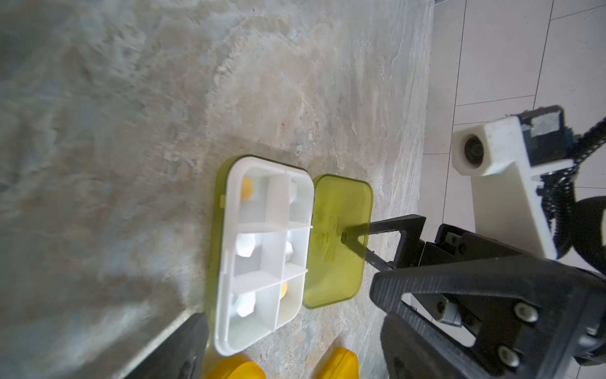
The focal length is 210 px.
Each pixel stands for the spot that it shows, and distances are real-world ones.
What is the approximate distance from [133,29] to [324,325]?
0.739 feet

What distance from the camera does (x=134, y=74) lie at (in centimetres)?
7.3

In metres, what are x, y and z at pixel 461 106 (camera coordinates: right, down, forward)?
(0.342, -0.168, 0.481)

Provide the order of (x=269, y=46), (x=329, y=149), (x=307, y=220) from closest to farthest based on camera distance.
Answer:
(x=269, y=46), (x=307, y=220), (x=329, y=149)

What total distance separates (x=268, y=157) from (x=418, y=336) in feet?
0.338

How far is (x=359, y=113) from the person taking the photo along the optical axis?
21.4 centimetres

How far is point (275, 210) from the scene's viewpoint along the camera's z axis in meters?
0.127

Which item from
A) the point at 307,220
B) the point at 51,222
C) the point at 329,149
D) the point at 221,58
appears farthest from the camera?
the point at 329,149

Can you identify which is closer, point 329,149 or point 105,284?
point 105,284

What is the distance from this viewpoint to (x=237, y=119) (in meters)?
0.106

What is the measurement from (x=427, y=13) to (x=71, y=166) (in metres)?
0.524

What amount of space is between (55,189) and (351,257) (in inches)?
7.89

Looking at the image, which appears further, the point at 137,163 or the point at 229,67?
the point at 229,67

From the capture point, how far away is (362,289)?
10.34 inches

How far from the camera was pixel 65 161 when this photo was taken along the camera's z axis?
0.198 ft

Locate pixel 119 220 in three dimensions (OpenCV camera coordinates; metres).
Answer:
(-0.064, 0.010, 0.071)

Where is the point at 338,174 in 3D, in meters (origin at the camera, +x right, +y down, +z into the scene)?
(0.031, -0.012, 0.190)

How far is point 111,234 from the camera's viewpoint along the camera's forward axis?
0.069 m

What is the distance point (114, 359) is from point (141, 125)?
7.9 centimetres

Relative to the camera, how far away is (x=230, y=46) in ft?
0.331

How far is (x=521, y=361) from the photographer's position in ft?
0.325

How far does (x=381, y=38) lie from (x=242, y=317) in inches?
11.03

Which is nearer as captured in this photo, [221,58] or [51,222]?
[51,222]
